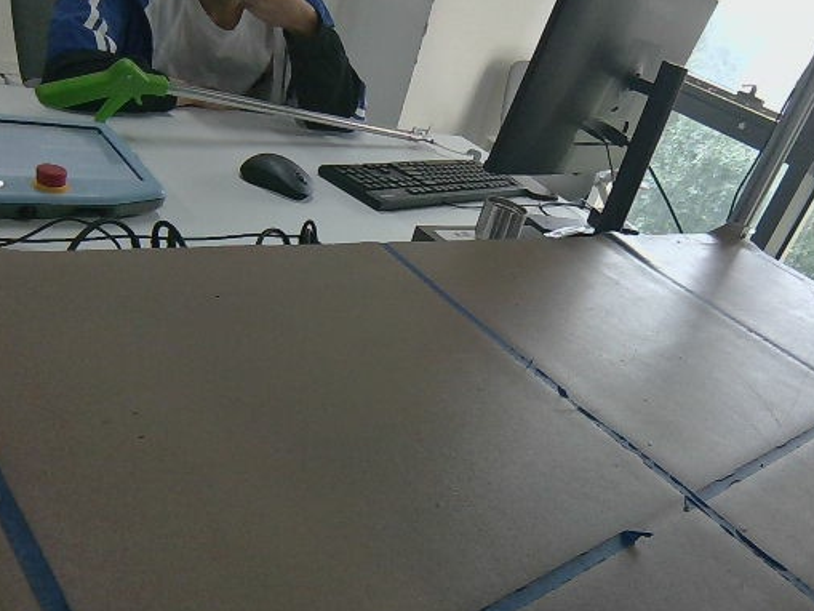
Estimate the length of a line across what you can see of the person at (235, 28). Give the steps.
True size ≈ 45.2 cm
Opposite edges: (55, 6), (341, 41)
Size in pixels = √((341 - 55)² + (41 - 6)²) = 288 px
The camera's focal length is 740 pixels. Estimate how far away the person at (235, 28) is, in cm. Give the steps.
Depth = focal length · true size / size in pixels = 740 · 45.2 / 288 = 116.1 cm
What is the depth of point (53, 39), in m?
1.070
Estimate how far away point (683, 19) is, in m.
1.178
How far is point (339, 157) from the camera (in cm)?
129.0
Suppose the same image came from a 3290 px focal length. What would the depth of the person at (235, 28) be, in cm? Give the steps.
Depth = focal length · true size / size in pixels = 3290 · 45.2 / 288 = 516.3 cm
